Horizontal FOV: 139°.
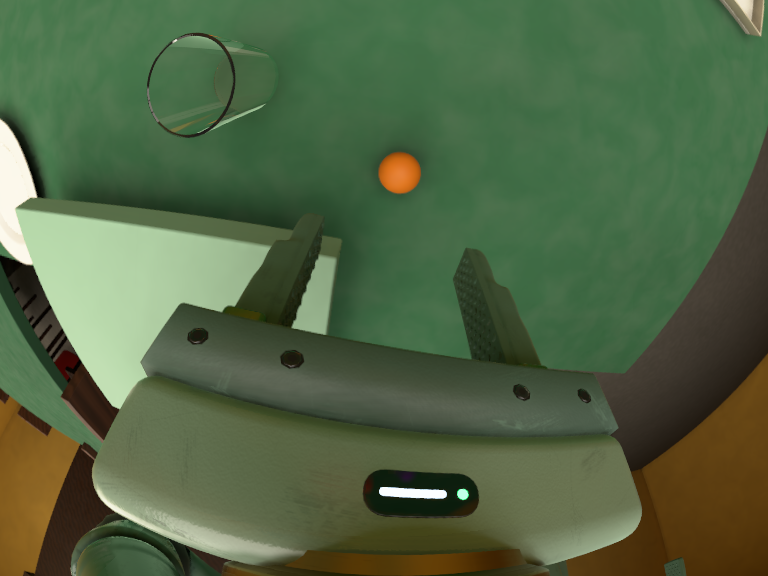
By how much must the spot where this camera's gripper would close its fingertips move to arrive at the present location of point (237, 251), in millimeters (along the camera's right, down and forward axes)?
(-111, -8, 62)

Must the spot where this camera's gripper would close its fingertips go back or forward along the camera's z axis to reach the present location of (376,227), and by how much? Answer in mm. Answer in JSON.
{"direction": "forward", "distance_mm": 138}

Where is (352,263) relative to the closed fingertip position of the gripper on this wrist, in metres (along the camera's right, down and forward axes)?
(-0.035, -0.005, 0.163)

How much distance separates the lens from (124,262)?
0.718 feet

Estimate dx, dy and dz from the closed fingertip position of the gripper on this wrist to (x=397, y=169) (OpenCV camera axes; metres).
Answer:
(0.006, -0.070, 0.074)

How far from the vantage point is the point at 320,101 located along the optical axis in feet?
0.72

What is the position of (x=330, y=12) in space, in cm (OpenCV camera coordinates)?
(-4.1, -21.0, 17.5)

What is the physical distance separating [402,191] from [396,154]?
3.0 cm

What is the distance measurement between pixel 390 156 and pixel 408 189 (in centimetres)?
3.0

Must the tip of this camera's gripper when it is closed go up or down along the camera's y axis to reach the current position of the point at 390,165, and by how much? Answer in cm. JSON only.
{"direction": "up", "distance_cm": 7.3}

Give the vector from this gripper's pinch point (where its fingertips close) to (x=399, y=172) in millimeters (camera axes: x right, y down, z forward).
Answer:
(8, -67, 75)

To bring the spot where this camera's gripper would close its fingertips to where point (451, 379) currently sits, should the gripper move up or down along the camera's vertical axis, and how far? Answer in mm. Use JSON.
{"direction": "down", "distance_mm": 38}

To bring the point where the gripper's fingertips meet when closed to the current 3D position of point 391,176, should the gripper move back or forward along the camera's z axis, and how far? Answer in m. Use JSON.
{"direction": "forward", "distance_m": 0.078}

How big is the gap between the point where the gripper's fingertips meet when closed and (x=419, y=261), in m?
0.16

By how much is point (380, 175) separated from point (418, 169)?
3.0 cm

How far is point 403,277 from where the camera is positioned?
0.32m

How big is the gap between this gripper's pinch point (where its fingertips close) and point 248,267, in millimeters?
127

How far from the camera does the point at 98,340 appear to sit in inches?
11.45

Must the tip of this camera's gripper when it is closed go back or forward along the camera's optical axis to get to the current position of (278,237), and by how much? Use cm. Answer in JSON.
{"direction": "forward", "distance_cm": 7.1}

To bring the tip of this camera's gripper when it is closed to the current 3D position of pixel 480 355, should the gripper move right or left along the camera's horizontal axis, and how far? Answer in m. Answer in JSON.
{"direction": "right", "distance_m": 0.031}
